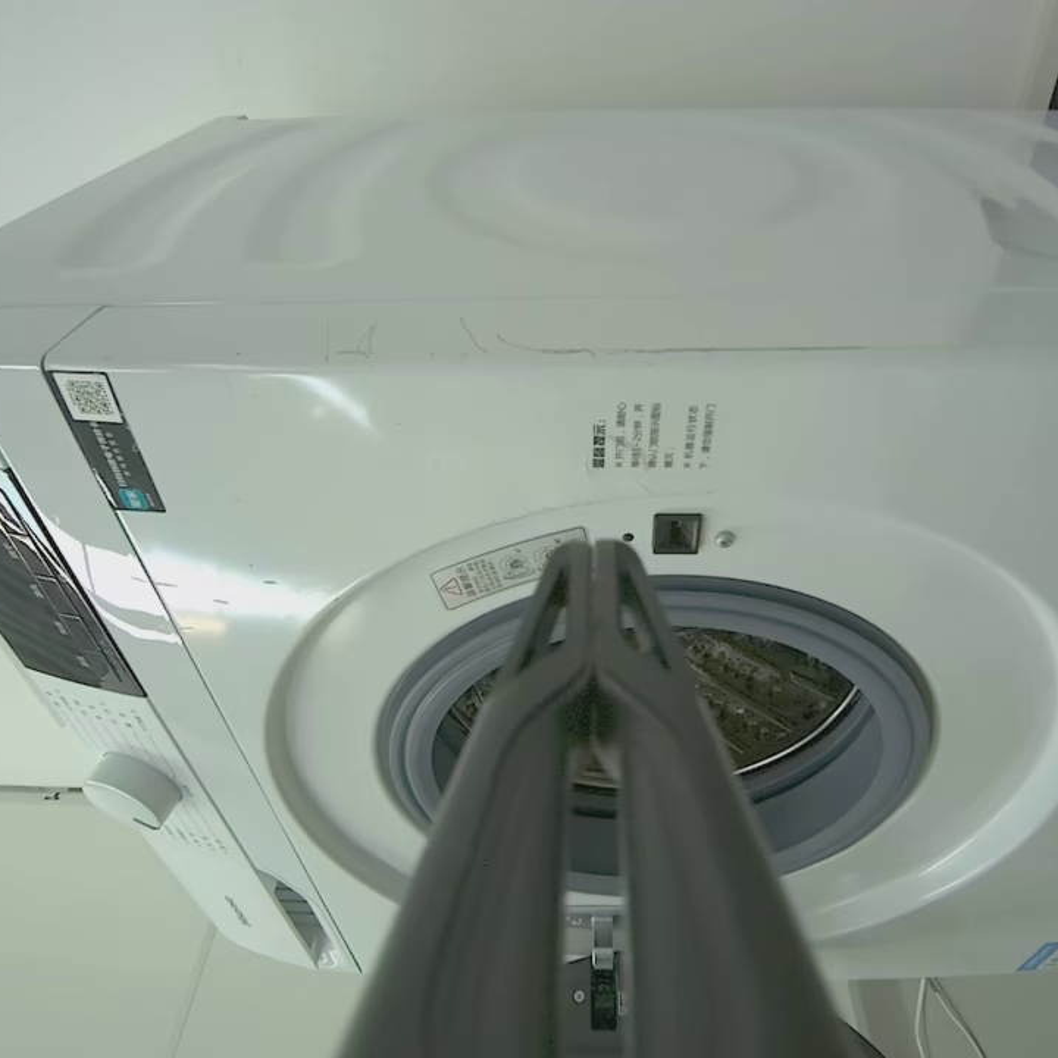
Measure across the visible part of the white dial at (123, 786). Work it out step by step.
Actual span ≈ 5.4 cm
Edges: (94, 769), (170, 814)
Apparent span = √((170 - 94)² + (814 - 769)²) = 88 px
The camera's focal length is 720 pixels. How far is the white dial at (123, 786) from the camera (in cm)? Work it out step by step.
Depth = focal length · actual span / apparent span = 720 · 5.4 / 88 = 44.2 cm
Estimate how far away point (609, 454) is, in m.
0.287
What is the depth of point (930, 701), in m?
0.424
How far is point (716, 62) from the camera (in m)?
0.717
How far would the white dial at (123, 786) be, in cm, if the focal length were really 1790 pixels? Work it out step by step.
Depth = focal length · actual span / apparent span = 1790 · 5.4 / 88 = 109.8 cm
